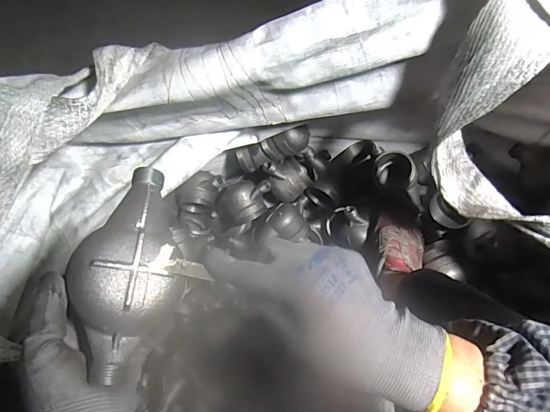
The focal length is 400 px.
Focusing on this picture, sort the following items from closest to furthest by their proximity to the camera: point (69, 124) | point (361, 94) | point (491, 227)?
point (69, 124) < point (361, 94) < point (491, 227)

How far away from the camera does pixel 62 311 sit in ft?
0.891

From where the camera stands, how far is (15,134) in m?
0.476

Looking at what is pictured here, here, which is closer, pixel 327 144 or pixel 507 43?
pixel 507 43

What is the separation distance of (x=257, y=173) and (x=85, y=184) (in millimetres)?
336

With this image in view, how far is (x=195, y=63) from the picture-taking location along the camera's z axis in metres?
0.510

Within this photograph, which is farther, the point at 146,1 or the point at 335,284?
the point at 146,1

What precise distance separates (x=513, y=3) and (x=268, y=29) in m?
0.271

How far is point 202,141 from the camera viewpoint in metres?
0.671

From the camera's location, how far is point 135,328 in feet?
0.902

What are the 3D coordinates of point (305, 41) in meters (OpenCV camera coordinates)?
(0.038, -0.206, 0.500)

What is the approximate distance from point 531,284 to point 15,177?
77.6cm

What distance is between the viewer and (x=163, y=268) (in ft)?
0.933

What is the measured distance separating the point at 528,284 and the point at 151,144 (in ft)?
2.241

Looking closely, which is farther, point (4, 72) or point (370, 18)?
point (4, 72)

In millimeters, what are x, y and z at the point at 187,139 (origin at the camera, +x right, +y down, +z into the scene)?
(-146, -112, 667)

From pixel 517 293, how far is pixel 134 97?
67.7cm

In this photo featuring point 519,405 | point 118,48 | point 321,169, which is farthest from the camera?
point 321,169

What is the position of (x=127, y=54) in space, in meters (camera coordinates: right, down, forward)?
(-0.199, -0.206, 0.544)

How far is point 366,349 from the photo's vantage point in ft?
0.780

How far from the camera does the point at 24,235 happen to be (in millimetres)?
596

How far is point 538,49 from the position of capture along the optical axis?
416 millimetres

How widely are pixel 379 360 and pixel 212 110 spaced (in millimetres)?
467
